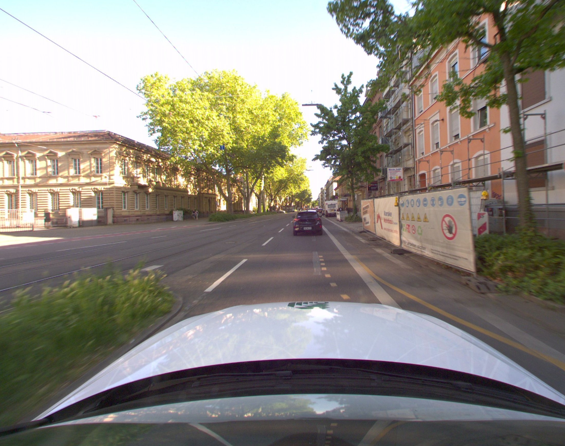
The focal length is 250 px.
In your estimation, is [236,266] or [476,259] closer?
[476,259]

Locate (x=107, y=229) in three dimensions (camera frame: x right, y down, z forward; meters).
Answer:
(-16.80, 0.57, 26.08)

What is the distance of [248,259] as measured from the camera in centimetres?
788

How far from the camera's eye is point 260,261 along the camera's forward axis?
761 centimetres

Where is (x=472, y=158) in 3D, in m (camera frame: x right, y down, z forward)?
(10.26, -3.40, 12.39)

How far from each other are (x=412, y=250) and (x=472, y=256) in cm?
263

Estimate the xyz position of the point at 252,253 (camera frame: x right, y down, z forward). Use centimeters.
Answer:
(-99, 104, 907)

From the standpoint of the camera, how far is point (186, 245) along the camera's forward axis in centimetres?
1222

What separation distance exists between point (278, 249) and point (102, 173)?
3168 cm

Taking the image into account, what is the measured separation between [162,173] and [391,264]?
1684 inches

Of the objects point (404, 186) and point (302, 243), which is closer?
point (302, 243)

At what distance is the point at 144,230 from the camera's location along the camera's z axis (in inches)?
990

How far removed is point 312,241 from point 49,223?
121ft

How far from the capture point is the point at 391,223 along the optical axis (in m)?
9.00

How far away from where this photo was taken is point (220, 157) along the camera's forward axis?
35056mm

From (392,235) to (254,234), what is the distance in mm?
8974

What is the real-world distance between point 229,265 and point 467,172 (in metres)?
13.6

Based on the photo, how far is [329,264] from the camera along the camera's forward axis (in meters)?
6.86

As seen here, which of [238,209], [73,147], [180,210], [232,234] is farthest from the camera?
[238,209]

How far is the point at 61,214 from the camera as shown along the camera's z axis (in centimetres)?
3306

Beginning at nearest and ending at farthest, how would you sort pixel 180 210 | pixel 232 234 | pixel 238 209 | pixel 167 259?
pixel 167 259
pixel 232 234
pixel 180 210
pixel 238 209

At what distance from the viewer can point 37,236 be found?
20909 millimetres

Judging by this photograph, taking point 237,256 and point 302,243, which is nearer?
point 237,256
